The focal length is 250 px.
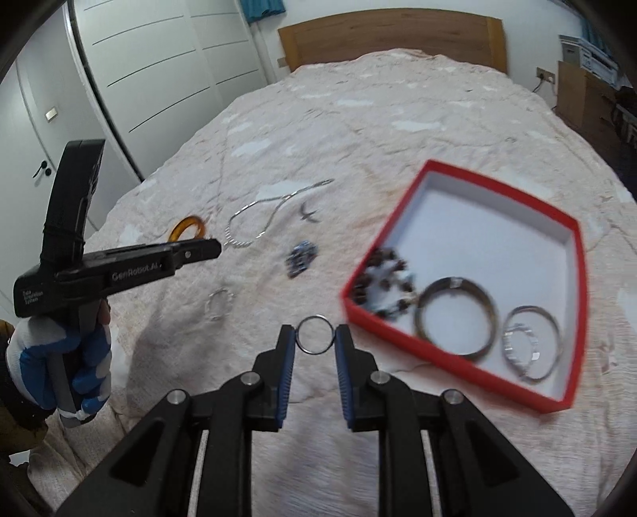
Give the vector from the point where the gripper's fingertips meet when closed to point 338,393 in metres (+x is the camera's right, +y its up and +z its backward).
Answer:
(0.016, -0.054, -0.030)

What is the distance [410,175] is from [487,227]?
128mm

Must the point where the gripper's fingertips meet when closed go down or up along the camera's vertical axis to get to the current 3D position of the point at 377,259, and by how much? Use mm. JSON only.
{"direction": "up", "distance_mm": 43}

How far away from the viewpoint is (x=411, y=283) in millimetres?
197

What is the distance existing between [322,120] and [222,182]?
301mm

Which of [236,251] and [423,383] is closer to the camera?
[423,383]

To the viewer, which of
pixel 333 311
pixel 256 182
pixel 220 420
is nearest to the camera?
pixel 220 420

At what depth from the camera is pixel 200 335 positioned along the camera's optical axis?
8.96 inches

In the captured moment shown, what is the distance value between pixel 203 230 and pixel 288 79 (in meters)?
1.299

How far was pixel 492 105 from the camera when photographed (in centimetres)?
48.9

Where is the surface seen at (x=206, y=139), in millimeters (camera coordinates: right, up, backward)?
(-377, 444, -702)

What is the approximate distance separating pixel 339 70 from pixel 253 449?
1452 mm

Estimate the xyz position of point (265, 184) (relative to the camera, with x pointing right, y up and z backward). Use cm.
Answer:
(-7.7, 12.9, -35.9)

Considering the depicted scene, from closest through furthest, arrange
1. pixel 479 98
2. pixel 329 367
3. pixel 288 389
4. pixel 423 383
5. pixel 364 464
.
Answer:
1. pixel 288 389
2. pixel 364 464
3. pixel 423 383
4. pixel 329 367
5. pixel 479 98

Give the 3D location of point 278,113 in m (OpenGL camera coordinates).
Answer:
(-0.114, 0.486, -0.656)

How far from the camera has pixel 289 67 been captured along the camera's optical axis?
138.8 centimetres

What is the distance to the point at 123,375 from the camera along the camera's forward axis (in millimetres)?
210

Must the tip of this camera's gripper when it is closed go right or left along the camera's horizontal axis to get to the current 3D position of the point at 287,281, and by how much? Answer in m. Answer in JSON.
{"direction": "left", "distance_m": 0.028}

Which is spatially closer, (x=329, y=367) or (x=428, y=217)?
(x=329, y=367)

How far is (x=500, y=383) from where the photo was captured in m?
0.110

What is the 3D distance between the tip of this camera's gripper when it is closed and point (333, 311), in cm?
7.4

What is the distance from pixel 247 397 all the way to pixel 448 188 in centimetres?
28.9

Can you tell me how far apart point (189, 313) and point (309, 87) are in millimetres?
1061

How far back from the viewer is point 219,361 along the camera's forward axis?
20.4 centimetres

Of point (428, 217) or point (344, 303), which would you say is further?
point (428, 217)

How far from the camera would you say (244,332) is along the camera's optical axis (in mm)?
214

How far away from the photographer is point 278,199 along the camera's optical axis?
323 millimetres
